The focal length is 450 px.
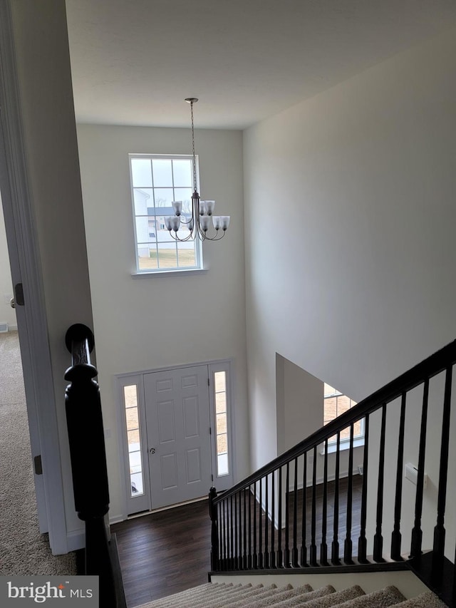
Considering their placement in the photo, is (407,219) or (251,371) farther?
(251,371)

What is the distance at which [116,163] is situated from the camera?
5.71m

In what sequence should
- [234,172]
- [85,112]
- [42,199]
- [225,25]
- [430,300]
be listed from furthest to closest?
1. [234,172]
2. [85,112]
3. [430,300]
4. [225,25]
5. [42,199]

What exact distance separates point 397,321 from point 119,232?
3.74 m

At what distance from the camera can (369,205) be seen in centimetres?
381

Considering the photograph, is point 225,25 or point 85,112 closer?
point 225,25

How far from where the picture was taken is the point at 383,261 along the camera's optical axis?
368 cm

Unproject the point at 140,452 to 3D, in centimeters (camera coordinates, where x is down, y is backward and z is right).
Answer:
(214, -648, -127)

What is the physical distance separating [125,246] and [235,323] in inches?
76.2

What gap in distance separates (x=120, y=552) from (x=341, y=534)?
9.19 feet

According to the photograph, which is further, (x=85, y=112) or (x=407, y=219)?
(x=85, y=112)

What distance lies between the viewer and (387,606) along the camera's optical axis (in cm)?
158

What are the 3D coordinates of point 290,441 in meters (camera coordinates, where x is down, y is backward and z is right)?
(2.03, -6.63, 0.92)

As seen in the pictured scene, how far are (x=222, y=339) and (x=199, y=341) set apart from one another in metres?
0.35

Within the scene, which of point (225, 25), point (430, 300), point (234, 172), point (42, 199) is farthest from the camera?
point (234, 172)

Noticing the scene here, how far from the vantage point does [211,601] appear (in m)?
2.71

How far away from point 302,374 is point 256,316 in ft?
3.62

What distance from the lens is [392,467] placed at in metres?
3.63

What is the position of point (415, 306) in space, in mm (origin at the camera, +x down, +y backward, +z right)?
(21, -3375, 1407)

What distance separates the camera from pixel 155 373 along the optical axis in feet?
20.8

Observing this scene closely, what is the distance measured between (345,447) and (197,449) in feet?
7.42

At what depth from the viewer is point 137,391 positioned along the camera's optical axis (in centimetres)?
630

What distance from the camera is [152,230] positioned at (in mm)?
6113
